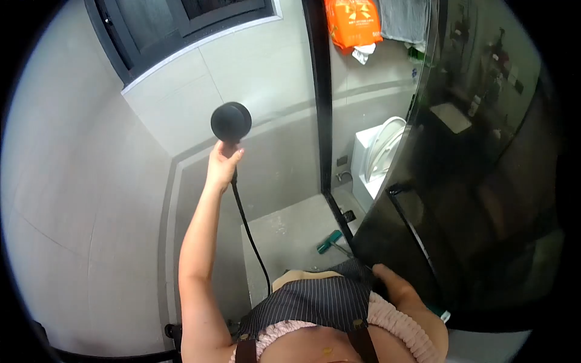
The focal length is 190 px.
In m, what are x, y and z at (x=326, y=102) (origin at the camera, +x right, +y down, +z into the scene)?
(0.199, -0.419, 0.846)

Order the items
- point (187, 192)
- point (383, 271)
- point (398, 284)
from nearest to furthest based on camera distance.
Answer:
1. point (398, 284)
2. point (383, 271)
3. point (187, 192)

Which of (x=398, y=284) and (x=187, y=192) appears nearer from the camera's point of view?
(x=398, y=284)

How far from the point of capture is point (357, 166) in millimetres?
1264

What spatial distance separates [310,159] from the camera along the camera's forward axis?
4.015 feet

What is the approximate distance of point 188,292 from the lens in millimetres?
285

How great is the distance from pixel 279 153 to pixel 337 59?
631 mm

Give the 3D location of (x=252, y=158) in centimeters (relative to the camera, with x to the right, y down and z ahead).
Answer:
(-20.0, -16.4, 106.7)

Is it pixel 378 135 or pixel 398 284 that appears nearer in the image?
pixel 398 284

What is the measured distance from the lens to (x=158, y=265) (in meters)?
0.550

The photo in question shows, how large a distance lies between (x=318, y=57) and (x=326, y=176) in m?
0.921

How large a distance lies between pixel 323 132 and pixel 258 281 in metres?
1.214

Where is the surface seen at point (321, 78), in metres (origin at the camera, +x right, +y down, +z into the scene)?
(0.157, -0.495, 0.740)

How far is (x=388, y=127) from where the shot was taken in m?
0.904

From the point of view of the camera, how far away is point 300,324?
0.829 ft

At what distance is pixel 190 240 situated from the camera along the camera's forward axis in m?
0.350

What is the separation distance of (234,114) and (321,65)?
0.564 meters

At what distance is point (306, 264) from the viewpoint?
144.0 cm

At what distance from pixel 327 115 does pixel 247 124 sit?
0.696 meters

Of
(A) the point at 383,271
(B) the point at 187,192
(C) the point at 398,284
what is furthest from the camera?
(B) the point at 187,192

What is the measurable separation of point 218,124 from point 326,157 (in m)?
0.970

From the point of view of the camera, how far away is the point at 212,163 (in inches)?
15.59
